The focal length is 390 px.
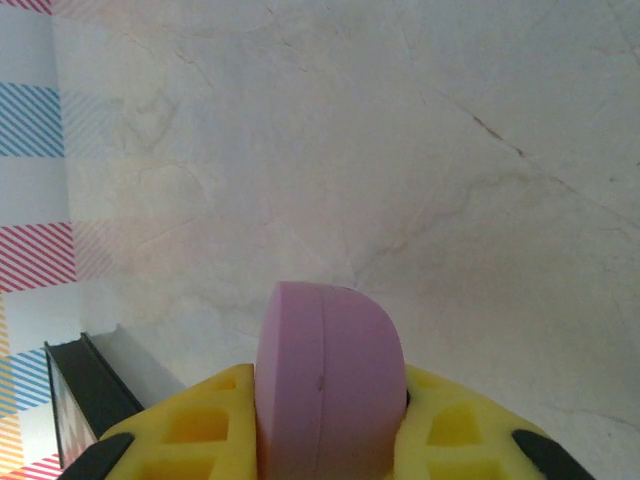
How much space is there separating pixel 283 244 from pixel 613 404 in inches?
4.89

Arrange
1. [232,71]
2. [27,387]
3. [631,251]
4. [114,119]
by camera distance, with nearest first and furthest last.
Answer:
[631,251] → [232,71] → [114,119] → [27,387]

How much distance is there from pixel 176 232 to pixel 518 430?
0.233 m

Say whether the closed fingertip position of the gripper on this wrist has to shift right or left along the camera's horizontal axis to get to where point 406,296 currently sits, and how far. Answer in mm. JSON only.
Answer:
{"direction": "right", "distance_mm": 29}

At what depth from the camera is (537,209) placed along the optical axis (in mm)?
97

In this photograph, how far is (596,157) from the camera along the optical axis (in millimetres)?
87

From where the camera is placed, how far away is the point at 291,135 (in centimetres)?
16.2

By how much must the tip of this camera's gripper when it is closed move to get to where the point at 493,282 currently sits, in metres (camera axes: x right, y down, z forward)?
(0.047, -0.024, 0.015)

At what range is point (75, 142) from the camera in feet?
1.393

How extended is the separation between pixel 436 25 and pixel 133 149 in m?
0.256

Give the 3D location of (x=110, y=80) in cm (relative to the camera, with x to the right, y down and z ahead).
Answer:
(-16.8, -13.2, 32.0)

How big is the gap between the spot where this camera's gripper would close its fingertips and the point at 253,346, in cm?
11.7

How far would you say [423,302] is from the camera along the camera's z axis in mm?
125

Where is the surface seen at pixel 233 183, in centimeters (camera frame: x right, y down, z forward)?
(-4.1, -2.9, 19.9)

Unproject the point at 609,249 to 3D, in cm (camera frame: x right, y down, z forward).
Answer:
(6.6, 0.2, 8.7)

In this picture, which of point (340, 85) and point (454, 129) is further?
point (340, 85)

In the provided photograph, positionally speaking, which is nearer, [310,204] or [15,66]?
[310,204]

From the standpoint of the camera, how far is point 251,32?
6.85 inches

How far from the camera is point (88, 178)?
403 mm

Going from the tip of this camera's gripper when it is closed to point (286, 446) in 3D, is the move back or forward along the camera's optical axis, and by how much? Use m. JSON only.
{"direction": "back", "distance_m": 0.031}

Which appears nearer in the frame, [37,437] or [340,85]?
[340,85]

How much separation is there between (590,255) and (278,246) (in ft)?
0.390

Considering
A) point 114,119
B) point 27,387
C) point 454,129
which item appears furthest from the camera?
point 27,387

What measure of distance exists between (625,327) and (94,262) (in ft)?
1.510

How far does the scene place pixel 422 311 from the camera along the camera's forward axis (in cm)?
12.5

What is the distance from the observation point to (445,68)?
4.34 inches

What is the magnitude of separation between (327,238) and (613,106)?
0.314 ft
